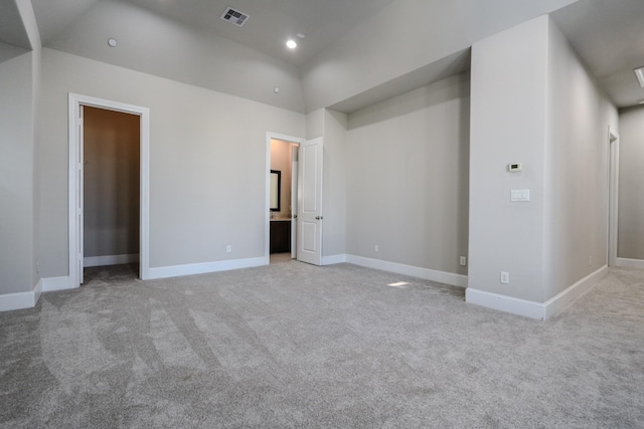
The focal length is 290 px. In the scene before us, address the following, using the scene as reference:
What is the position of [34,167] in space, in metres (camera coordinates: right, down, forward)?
(-3.11, -0.51, 3.16)

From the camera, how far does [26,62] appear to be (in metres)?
3.01

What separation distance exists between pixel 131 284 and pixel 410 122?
475 cm

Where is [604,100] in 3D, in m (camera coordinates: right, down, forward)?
(4.45, -1.79, 4.59)

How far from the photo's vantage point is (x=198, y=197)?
185 inches

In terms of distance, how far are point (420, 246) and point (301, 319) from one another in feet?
8.19

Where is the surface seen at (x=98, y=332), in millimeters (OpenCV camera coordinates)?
(-1886, 992, 2453)

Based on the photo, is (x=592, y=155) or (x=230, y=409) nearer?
(x=230, y=409)

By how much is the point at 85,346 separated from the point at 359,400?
2.08 metres

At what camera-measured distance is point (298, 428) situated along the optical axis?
1386 mm

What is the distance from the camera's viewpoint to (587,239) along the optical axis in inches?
155

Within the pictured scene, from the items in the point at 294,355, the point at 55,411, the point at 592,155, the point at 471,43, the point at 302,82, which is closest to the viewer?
the point at 55,411

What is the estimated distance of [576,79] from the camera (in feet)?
11.5

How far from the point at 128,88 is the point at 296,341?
13.6 ft

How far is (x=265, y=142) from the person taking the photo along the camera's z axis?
213 inches

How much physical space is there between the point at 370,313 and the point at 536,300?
1.64 meters

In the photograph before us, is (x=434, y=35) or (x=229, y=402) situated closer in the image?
(x=229, y=402)

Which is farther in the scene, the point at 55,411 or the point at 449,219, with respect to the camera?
the point at 449,219

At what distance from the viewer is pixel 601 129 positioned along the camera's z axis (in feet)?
14.6

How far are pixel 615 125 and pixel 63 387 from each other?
8.05m

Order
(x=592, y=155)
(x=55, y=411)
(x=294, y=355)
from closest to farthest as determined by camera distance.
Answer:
(x=55, y=411) < (x=294, y=355) < (x=592, y=155)

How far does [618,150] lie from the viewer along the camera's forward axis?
5430mm

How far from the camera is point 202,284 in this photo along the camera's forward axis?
401 cm
